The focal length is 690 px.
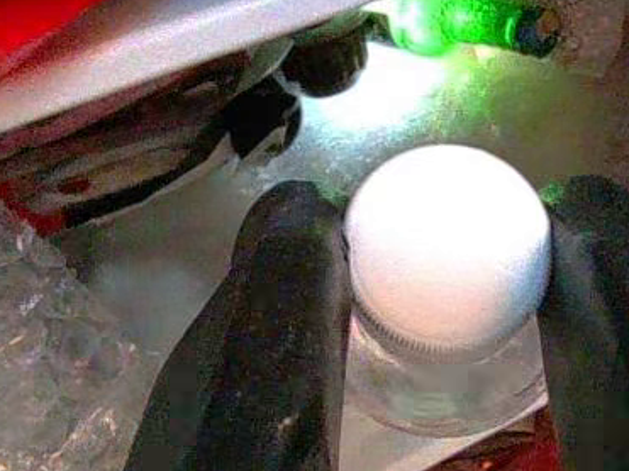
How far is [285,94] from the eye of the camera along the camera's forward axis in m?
0.417

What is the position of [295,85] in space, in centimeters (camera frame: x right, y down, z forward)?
(-1.1, -9.2, 42.2)

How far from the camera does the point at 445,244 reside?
3.61 inches

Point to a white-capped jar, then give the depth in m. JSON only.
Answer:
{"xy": [446, 278], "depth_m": 0.091}

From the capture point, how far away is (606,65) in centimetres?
41.0

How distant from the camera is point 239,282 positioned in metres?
0.076

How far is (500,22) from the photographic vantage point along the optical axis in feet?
1.390

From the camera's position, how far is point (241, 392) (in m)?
0.064

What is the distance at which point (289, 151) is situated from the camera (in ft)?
1.454

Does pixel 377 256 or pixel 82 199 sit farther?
pixel 82 199

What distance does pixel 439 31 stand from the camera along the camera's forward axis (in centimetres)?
47.2

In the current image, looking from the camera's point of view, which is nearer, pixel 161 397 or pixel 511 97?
pixel 161 397

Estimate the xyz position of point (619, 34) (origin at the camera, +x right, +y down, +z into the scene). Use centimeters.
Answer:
(19.7, -13.0, 42.0)

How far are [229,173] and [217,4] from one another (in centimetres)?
30.3

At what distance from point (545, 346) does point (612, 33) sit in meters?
0.383

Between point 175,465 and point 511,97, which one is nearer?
point 175,465

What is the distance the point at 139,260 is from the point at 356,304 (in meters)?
0.318

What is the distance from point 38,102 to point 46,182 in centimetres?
28.2
